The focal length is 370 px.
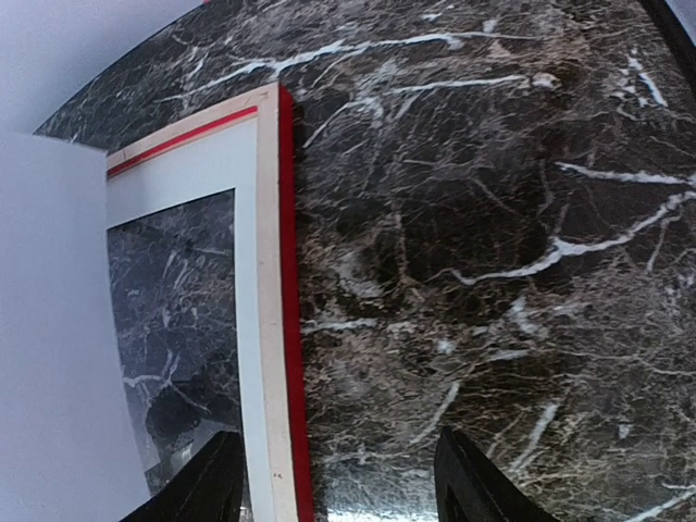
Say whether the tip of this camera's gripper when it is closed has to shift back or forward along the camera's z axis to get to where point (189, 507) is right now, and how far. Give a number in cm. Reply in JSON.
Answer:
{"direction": "back", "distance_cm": 3.3}

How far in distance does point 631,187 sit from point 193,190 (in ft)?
0.943

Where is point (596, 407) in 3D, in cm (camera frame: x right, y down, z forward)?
(13.1, 7.4, 14.8)

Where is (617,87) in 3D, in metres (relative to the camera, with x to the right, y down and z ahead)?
(0.168, -0.105, 0.164)

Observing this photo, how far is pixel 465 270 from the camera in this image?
18.6cm

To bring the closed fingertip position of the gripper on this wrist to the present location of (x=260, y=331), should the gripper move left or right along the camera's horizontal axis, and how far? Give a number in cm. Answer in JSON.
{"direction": "left", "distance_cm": 4.4}

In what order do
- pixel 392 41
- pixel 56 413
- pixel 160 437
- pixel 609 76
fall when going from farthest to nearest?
pixel 160 437, pixel 392 41, pixel 609 76, pixel 56 413

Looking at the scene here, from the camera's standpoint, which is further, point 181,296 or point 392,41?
point 181,296

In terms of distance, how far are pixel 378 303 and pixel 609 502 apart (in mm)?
176

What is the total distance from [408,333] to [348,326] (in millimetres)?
34

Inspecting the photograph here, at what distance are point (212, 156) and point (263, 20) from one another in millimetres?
137

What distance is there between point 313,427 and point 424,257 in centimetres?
11.6

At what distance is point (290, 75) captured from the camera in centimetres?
24.9

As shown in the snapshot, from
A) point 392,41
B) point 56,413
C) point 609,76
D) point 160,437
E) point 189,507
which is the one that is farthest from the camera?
point 160,437

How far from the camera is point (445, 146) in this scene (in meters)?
0.200

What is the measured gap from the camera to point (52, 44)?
0.324m

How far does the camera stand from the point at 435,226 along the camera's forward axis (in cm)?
19.5

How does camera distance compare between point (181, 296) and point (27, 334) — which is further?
point (181, 296)

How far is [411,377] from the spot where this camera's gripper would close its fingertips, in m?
0.102

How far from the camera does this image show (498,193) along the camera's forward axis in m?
0.185

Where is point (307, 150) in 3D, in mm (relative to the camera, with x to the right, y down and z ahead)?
(-20, -72, 233)

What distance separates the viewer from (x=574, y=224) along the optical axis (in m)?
0.167

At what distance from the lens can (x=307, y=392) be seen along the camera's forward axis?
0.681 ft

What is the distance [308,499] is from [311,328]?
0.105m

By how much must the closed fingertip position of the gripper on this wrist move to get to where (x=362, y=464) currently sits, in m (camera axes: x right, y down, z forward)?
(0.013, 0.062, 0.094)

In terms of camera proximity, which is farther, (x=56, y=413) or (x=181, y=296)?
(x=181, y=296)

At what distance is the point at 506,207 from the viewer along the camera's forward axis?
183 millimetres
